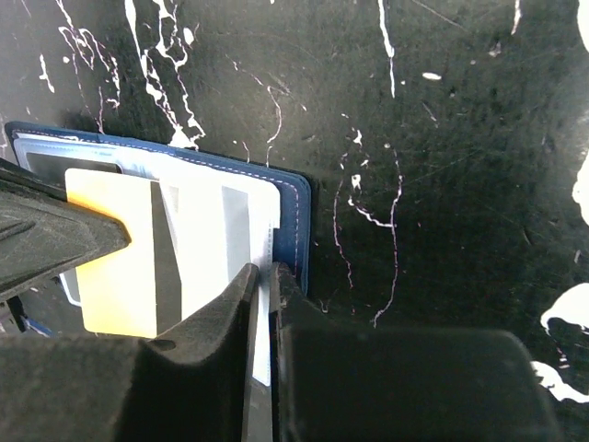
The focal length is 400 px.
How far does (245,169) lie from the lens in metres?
0.139

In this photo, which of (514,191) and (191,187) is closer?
(514,191)

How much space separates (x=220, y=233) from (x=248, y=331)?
0.155 feet

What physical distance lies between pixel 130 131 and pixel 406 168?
0.378ft

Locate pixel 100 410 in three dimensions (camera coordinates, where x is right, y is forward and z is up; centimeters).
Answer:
(-1.6, 3.2, -1.6)

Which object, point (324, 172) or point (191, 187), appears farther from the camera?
point (191, 187)

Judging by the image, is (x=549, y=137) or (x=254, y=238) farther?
(x=254, y=238)

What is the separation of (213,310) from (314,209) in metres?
0.053

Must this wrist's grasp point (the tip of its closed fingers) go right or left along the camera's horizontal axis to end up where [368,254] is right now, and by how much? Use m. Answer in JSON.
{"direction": "right", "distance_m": 0.036}

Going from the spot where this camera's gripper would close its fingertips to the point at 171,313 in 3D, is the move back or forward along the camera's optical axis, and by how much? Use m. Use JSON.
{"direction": "forward", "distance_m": 0.032}

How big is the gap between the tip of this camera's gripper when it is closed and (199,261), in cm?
3.2

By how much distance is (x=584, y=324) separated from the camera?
0.107 m

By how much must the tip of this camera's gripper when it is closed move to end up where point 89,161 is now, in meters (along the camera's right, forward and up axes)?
(-0.076, 0.019, 0.045)

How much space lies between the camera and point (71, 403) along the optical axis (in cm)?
3.0

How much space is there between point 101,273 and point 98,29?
3.94 inches

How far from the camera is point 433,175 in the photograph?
0.110m

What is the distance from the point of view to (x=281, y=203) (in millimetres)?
136

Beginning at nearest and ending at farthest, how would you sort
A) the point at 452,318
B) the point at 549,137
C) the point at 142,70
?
the point at 549,137
the point at 452,318
the point at 142,70

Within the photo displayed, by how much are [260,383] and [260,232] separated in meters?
0.095

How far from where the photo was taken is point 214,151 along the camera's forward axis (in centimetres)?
14.6

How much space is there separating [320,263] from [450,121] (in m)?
0.066

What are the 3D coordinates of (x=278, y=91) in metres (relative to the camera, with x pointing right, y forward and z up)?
(-0.005, 0.123, 0.040)

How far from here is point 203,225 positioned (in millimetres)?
155

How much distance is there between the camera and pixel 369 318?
5.63 inches

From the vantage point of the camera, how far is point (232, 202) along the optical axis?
0.144 metres

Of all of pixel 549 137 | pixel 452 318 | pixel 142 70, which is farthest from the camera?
pixel 142 70

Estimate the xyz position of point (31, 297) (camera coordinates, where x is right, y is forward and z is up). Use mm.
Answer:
(-214, 315, -62)
